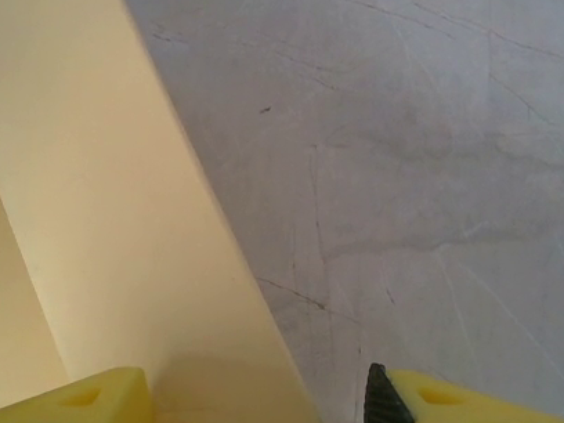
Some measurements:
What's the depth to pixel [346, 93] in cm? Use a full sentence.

Measured from the camera, pixel [346, 93] is 20 centimeters away.

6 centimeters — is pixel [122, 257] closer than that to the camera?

no

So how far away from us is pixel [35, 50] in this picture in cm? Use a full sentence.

From where the picture was taken, pixel [35, 50] is about 11 centimeters away.

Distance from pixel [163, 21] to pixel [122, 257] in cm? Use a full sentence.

The straight-line distance between pixel [122, 257] and pixel [163, 21] is 15 centimeters.

